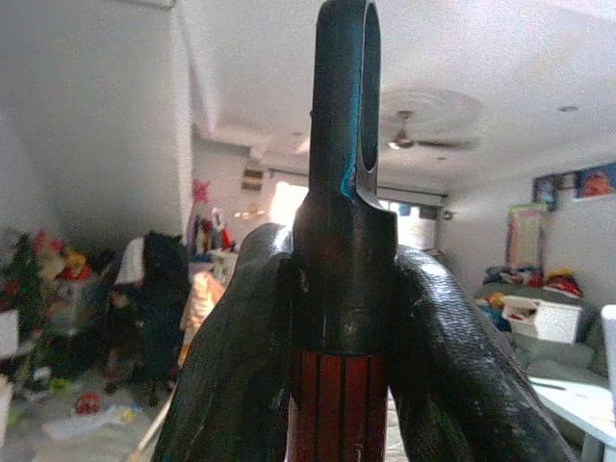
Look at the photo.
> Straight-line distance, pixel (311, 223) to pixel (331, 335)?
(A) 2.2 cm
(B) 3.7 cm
A
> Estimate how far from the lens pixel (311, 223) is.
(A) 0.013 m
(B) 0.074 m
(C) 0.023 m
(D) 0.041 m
B
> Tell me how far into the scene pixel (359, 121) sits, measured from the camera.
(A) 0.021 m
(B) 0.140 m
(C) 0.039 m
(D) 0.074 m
D
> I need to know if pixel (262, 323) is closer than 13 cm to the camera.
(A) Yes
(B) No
A
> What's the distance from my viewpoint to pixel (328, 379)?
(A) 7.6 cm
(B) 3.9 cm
A
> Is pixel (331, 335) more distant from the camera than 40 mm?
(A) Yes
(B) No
A
